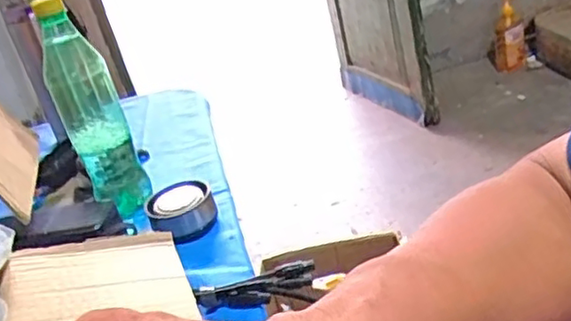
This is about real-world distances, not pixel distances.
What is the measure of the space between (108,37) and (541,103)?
1239mm

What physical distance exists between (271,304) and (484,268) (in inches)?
10.30

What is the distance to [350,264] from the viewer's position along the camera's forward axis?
127.4cm

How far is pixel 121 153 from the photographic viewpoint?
0.669 metres

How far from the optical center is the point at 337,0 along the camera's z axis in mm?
2057

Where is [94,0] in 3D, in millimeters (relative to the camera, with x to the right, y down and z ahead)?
(-507, -425, 1692)

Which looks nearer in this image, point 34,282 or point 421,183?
point 34,282

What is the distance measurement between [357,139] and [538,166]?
1592 mm

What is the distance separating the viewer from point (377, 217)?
164.6 cm

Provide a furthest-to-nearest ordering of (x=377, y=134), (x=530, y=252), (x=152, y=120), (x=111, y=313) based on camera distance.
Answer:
1. (x=377, y=134)
2. (x=152, y=120)
3. (x=530, y=252)
4. (x=111, y=313)

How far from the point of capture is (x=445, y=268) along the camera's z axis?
10.32 inches

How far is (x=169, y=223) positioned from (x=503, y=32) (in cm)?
170.0

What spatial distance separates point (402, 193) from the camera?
5.619 feet

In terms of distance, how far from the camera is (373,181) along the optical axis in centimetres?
175.4

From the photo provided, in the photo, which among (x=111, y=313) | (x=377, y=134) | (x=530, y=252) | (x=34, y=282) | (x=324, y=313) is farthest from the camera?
(x=377, y=134)

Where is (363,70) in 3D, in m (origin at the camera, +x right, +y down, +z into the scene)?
(0.250, -0.287, 2.053)

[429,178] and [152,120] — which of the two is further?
[429,178]

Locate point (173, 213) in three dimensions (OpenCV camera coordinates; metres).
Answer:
(-0.108, 0.051, 0.615)

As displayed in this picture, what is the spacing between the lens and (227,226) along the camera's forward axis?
61.7 cm

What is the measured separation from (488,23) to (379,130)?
577mm

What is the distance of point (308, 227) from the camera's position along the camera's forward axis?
168.3 centimetres

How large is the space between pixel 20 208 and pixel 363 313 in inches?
17.48

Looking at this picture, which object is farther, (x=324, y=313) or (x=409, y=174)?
(x=409, y=174)
